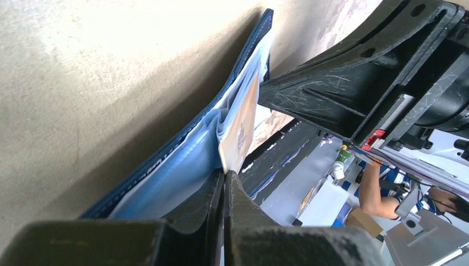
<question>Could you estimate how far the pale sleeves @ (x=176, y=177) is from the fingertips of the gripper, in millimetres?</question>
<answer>~34 mm</answer>
